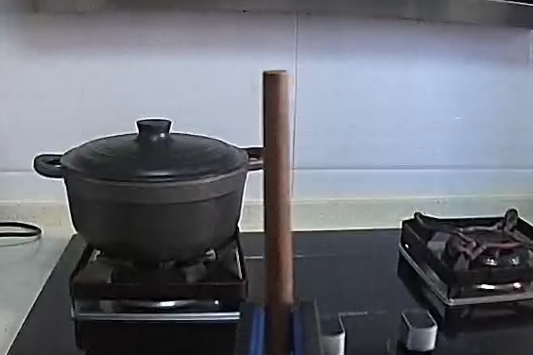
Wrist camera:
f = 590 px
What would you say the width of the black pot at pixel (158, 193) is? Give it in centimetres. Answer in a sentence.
Edge to edge, the black pot at pixel (158, 193) spans 17.6 centimetres.

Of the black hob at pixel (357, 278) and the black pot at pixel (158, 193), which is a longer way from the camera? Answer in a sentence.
Of the black hob at pixel (357, 278) and the black pot at pixel (158, 193), the one with the larger depth is the black hob.

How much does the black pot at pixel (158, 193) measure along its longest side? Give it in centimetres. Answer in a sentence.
The real-world length of the black pot at pixel (158, 193) comes to approximately 26.8 centimetres.

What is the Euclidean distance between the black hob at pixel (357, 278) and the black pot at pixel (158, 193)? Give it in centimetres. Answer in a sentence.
The distance separating the black hob at pixel (357, 278) and the black pot at pixel (158, 193) is roughly 31.9 centimetres.

